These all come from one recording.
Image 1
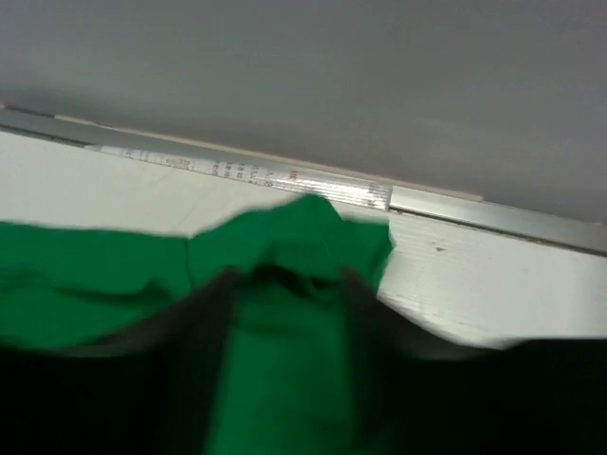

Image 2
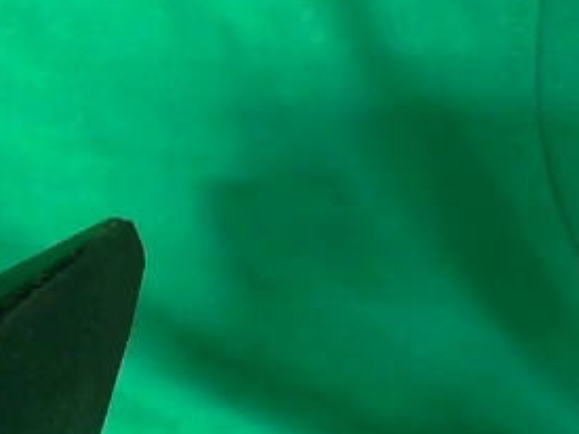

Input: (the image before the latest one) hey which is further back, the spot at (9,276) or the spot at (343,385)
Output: spot at (9,276)
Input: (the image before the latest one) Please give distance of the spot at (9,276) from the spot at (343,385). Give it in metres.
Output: 0.276
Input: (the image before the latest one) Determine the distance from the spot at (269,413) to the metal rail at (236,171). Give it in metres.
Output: 0.206
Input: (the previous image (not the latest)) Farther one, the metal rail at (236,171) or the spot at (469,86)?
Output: metal rail at (236,171)
